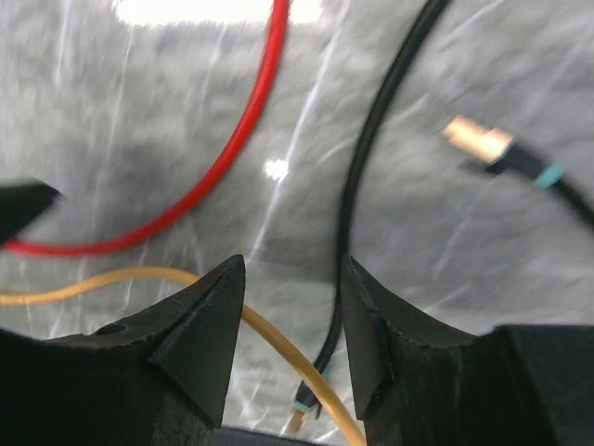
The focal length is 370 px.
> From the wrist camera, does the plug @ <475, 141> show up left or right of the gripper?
Right.
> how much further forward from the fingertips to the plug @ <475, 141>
1.7 centimetres.
